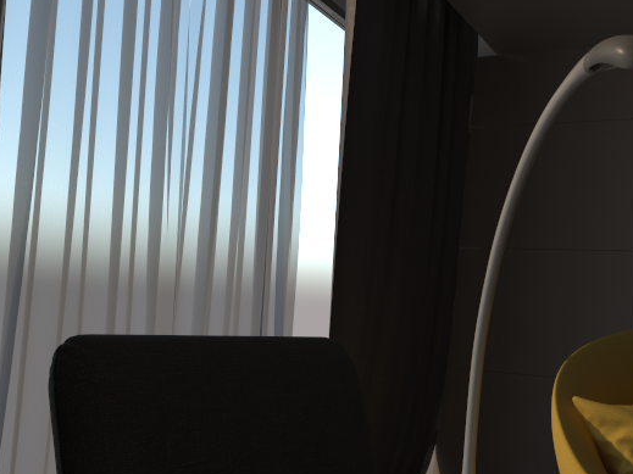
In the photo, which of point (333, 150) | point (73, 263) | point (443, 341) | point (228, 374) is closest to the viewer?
point (228, 374)

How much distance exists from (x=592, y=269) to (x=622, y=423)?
2285 millimetres

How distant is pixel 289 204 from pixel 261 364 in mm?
3921

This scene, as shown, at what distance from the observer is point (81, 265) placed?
3.30m

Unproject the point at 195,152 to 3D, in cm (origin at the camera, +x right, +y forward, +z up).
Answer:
(-45, 402, 31)

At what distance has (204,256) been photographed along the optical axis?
13.1ft

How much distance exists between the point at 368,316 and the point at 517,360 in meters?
1.40

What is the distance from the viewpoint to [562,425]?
11.5 ft

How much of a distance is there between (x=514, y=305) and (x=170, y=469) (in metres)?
5.43

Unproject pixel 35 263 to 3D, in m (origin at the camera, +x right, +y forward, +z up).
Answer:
(-0.82, 3.16, -0.08)

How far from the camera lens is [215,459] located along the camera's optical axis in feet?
2.21

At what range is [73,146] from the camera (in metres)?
3.21

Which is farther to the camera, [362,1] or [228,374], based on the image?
[362,1]

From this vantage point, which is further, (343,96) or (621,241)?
(621,241)

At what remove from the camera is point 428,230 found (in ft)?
17.8

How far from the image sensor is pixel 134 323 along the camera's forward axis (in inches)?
143

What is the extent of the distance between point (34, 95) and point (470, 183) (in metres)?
3.57

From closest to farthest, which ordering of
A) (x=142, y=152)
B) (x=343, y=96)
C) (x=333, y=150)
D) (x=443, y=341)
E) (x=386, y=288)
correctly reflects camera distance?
(x=142, y=152) < (x=343, y=96) < (x=386, y=288) < (x=333, y=150) < (x=443, y=341)

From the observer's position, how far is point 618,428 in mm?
3490

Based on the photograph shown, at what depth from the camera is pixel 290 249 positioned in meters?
4.79

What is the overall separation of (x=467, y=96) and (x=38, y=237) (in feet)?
10.8

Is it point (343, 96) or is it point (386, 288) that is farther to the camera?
point (386, 288)

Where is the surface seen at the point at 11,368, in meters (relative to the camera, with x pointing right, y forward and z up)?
(-0.85, 3.03, -0.37)
